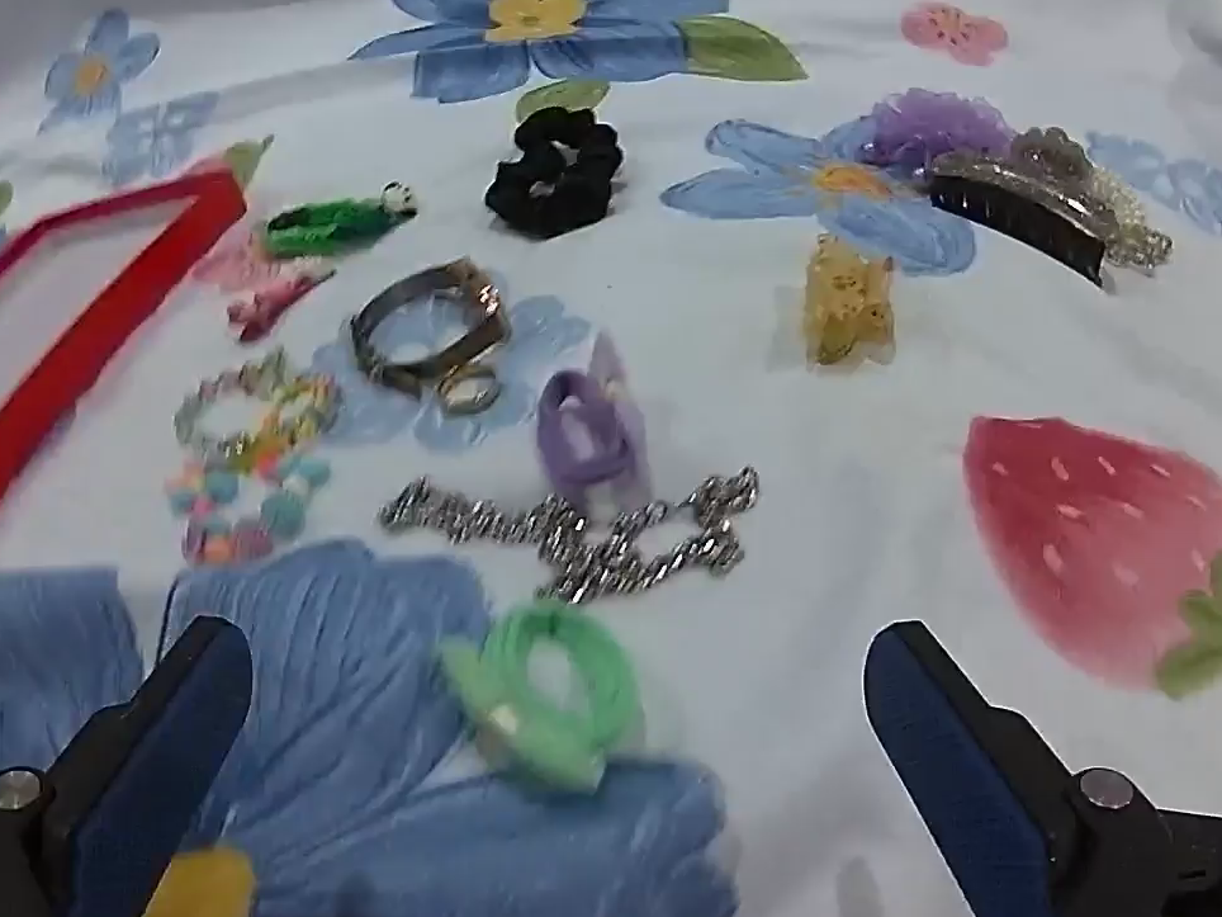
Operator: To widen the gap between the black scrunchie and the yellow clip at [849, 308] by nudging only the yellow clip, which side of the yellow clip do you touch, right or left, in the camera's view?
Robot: left
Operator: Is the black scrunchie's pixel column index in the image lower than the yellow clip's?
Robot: yes
